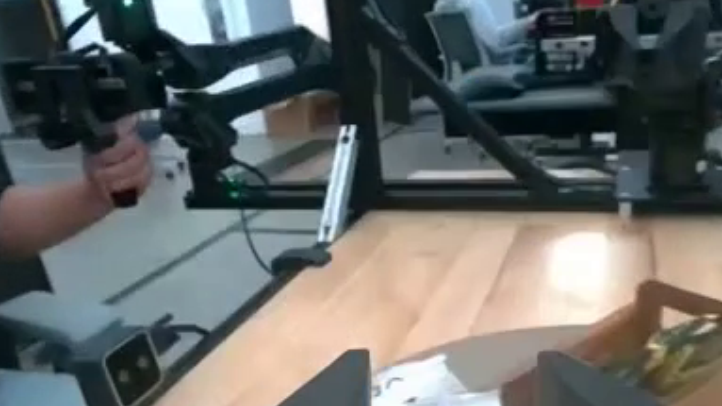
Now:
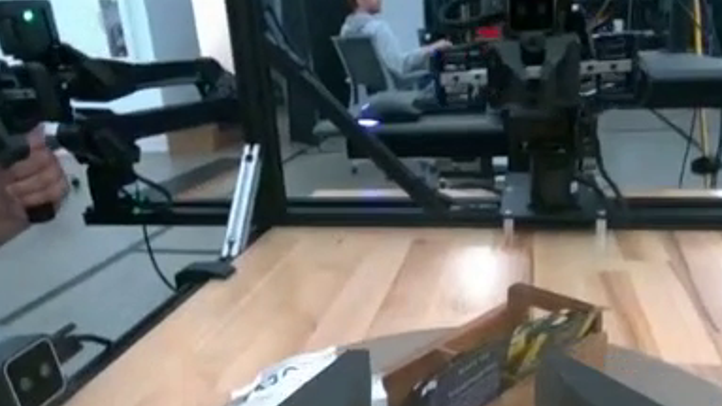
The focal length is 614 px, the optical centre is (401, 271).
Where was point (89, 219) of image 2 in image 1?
[189, 202]
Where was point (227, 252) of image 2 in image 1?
[323, 237]
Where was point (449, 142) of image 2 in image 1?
[555, 118]
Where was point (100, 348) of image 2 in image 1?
[198, 338]
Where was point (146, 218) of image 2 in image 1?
[243, 201]
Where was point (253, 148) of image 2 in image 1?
[349, 129]
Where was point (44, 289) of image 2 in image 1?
[153, 268]
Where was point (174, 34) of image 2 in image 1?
[271, 18]
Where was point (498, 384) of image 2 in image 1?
hidden
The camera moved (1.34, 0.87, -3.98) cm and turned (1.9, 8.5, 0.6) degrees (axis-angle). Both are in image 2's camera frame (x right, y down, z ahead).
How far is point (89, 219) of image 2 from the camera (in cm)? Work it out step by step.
Same point in image 1: (189, 202)
Lens distortion: small
With the camera's turn undone = (189, 202) rotated by (-1.9, -8.5, -0.6) degrees = (81, 222)
Parallax in x = 81 - 89 = -8 px, too small to triangulate
Estimated depth ~ 85.8 cm
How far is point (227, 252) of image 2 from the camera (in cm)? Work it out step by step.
Same point in image 1: (323, 237)
Lens distortion: small
With the camera's turn undone = (323, 237) rotated by (-1.9, -8.5, -0.6) degrees = (228, 258)
Parallax in y = 258 - 252 = 6 px, too small to triangulate
Estimated depth ~ 70.9 cm
